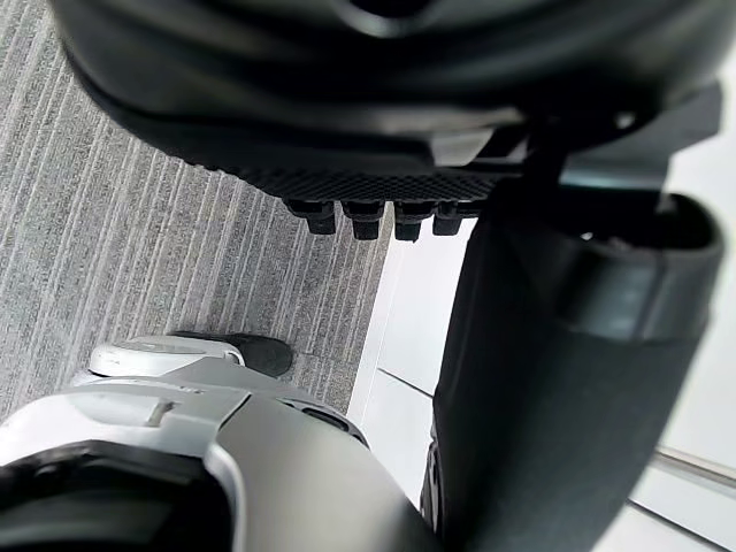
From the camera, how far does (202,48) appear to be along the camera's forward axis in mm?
39

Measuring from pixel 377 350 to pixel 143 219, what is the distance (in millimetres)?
420

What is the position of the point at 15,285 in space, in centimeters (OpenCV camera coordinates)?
(-53.0, -1.2, 47.5)

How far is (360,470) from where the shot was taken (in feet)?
0.277

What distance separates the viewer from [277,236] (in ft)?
1.947

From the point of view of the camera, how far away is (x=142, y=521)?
6.3cm

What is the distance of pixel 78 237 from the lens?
49.7 centimetres

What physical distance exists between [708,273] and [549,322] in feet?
0.060

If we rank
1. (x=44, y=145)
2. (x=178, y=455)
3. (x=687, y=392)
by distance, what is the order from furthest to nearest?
(x=44, y=145) → (x=687, y=392) → (x=178, y=455)

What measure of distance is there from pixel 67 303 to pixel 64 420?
0.566 meters

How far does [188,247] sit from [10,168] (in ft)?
0.839

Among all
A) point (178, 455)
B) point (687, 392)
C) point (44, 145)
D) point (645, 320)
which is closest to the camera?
point (645, 320)

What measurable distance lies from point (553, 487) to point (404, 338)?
1.401 feet

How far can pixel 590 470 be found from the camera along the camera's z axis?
0.158 feet

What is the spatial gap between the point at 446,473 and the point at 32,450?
0.299 feet

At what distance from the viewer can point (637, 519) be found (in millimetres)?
161

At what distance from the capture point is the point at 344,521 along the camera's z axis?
0.067 meters

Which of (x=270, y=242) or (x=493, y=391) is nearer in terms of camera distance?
(x=493, y=391)

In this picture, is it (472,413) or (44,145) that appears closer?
(472,413)

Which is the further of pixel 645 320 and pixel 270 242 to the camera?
pixel 270 242

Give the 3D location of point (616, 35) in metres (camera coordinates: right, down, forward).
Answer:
(0.024, -0.027, 0.036)

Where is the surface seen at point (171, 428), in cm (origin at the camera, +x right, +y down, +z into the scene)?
(-5.1, 3.2, 8.1)

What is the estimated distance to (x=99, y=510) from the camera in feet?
0.205
